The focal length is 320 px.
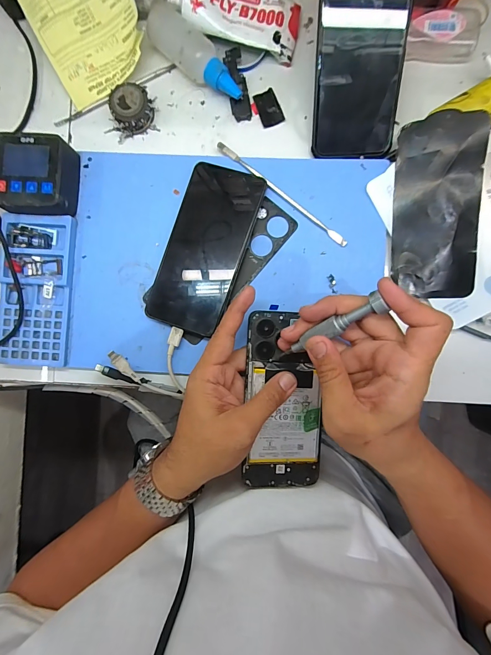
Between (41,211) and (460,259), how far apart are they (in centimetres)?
40.3

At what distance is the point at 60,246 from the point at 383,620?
41.1 cm

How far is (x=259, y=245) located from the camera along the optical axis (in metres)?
0.318

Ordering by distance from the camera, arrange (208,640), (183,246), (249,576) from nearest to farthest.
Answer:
(208,640) → (249,576) → (183,246)

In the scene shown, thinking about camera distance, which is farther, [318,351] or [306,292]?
[306,292]

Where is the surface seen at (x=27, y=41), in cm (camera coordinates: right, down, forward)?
(-22.8, -30.0, 33.4)

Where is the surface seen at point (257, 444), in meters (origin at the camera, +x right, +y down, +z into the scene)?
(0.012, 0.109, 0.296)

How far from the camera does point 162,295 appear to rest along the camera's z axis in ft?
1.017

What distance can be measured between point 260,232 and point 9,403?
0.386m

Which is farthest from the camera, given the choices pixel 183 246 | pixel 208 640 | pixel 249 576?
pixel 183 246

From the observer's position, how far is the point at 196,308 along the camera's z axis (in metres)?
0.304

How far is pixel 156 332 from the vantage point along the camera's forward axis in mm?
318

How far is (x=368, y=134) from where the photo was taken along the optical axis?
31.3 centimetres

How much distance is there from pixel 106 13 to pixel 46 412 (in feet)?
3.604

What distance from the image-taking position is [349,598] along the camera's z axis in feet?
0.734

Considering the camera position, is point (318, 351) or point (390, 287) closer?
point (390, 287)

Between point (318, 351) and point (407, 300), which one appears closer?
point (407, 300)

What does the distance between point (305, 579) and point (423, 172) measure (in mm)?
354

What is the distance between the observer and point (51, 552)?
0.998ft

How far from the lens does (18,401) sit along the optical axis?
429mm

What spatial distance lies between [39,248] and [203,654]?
353mm

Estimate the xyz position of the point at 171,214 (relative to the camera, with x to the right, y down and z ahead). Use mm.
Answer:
(-75, -114, 321)

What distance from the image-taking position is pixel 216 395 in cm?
26.5
